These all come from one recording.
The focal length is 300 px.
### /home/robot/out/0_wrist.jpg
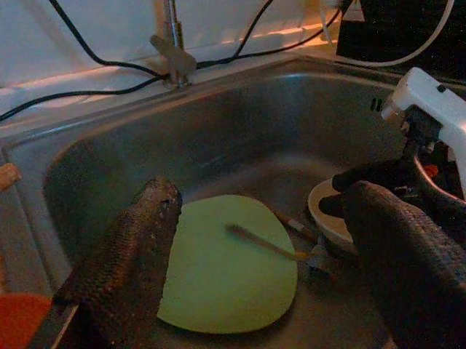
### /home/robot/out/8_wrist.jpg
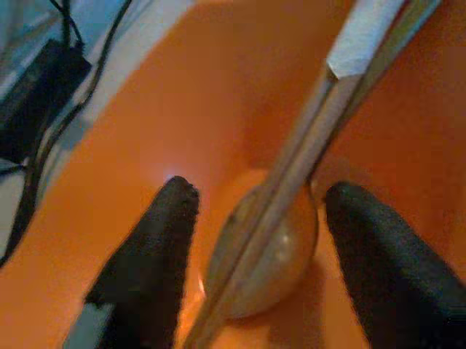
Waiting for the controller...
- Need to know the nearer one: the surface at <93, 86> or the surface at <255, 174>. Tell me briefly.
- Pretty sure it's the surface at <255, 174>.
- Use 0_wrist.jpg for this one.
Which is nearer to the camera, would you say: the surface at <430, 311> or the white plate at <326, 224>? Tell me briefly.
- I'd say the surface at <430, 311>.
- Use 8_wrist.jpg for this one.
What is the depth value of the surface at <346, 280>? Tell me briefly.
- It's 8.5cm away.
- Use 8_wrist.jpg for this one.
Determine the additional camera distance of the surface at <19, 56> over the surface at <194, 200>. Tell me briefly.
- 21.3cm.
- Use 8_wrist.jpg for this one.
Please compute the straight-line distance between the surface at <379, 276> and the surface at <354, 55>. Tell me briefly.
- Close to 5.8cm.
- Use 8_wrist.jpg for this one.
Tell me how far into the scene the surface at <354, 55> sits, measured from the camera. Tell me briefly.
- It's about 8.1cm away.
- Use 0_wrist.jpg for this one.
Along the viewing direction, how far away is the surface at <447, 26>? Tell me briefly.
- It's about 42.4cm away.
